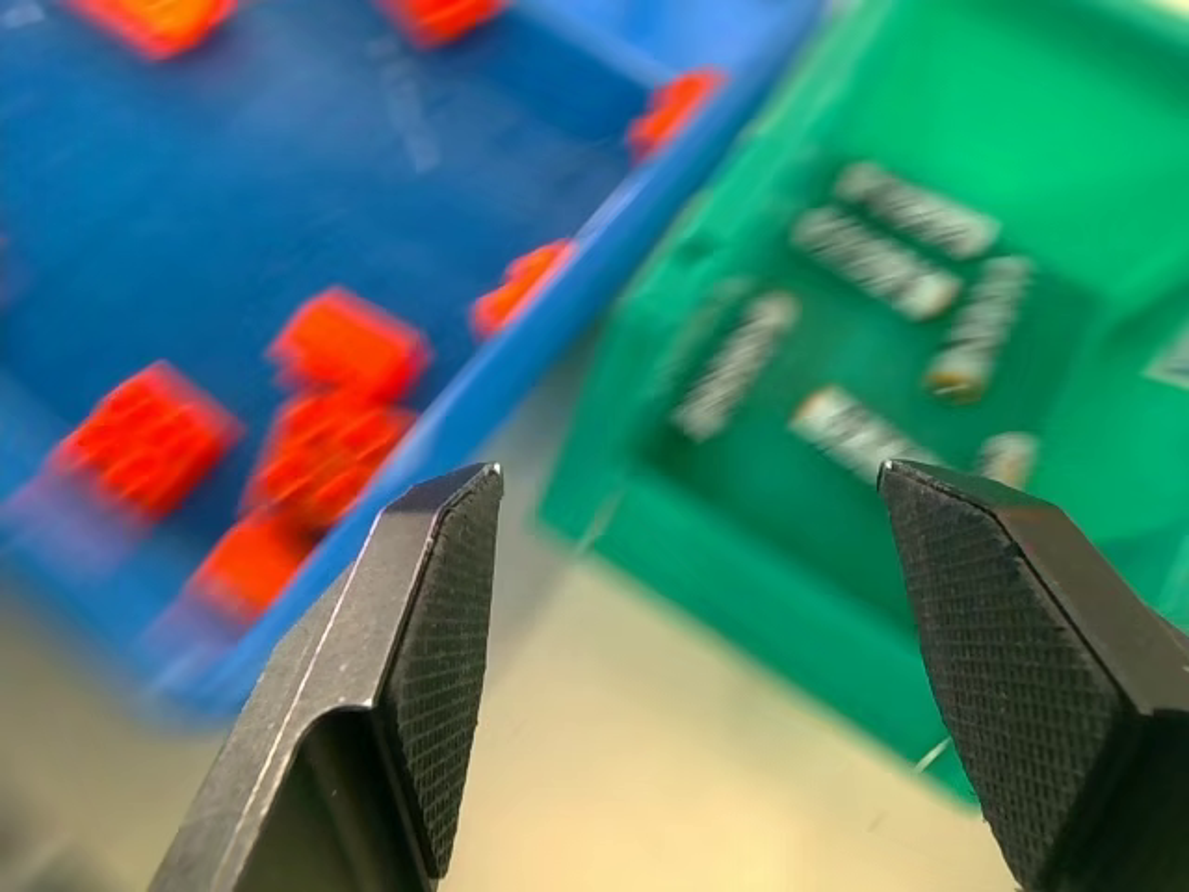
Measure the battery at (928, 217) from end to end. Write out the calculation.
Real size ≈ 5.7 cm
Endpoints: (838, 176), (990, 246)
Size in pixels = √((990 - 838)² + (246 - 176)²) = 167 px
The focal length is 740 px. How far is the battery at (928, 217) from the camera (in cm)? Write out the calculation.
Depth = focal length · real size / size in pixels = 740 · 5.7 / 167 = 25.3 cm
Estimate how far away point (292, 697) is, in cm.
5.9
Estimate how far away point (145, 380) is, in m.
0.196
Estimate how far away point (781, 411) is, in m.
0.226
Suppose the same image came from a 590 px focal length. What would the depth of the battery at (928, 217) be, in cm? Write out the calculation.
Depth = focal length · real size / size in pixels = 590 · 5.7 / 167 = 20.1 cm
